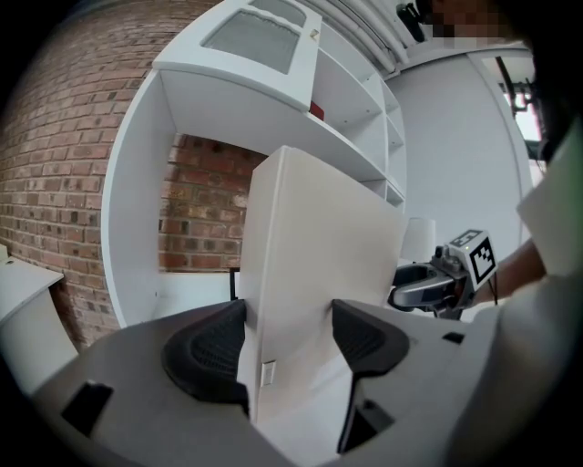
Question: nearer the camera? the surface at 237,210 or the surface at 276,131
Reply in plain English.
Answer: The surface at 276,131 is the nearer one.

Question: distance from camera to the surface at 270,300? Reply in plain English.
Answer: About 71 mm from the camera.

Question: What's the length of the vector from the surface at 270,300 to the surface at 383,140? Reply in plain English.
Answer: About 679 mm, straight-line.

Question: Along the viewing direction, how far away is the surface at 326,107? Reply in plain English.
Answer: I'd estimate 489 mm.

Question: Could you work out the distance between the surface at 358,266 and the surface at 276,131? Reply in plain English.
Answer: 364 mm

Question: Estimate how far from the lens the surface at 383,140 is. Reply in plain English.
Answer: About 439 mm.

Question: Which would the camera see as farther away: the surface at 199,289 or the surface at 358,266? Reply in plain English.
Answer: Probably the surface at 199,289.

